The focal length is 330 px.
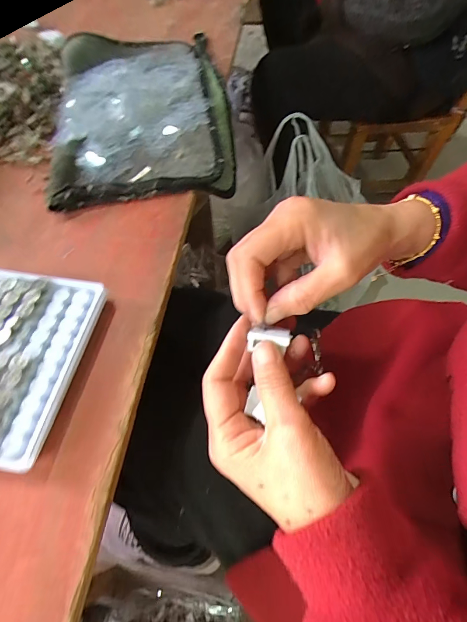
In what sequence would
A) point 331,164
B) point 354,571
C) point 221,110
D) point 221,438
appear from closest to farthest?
point 354,571
point 221,438
point 221,110
point 331,164

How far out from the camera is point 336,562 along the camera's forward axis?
0.151 meters

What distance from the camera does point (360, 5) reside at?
23.59 inches

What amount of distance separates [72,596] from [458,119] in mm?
1152

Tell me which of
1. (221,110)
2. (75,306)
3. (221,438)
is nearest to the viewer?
(221,438)

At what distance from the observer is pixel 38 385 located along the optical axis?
0.216 m

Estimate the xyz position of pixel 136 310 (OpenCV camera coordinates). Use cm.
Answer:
(-7.6, -0.1, 26.0)

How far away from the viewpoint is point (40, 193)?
31.9cm

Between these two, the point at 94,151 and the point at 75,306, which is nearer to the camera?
the point at 75,306

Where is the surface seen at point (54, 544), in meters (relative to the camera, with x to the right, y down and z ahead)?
(-0.100, 0.130, 0.186)

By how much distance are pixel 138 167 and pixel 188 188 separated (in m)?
0.056

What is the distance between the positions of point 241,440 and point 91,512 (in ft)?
0.319

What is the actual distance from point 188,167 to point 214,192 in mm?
35

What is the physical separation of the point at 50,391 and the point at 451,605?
9.33 inches

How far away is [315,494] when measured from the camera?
0.535 ft

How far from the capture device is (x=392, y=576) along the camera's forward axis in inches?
5.84

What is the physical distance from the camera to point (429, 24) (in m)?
0.567

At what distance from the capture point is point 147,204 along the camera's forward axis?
12.53 inches

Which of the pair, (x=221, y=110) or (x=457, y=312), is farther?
(x=221, y=110)

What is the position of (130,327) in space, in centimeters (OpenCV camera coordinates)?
(-7.8, 1.2, 25.2)

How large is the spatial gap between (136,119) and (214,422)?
32.9 centimetres

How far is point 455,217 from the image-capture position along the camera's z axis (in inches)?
9.39
